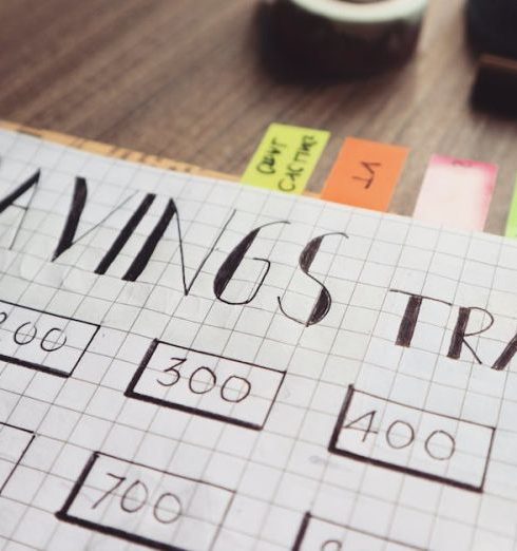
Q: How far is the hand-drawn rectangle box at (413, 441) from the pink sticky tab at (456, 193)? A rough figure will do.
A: approx. 47 mm
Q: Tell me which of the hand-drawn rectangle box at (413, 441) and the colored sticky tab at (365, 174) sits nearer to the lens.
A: the hand-drawn rectangle box
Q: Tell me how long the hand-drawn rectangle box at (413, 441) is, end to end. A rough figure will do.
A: approx. 20 mm
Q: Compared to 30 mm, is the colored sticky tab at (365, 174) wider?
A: no
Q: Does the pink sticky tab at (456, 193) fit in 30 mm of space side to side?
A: yes
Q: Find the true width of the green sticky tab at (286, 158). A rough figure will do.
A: approx. 11 mm
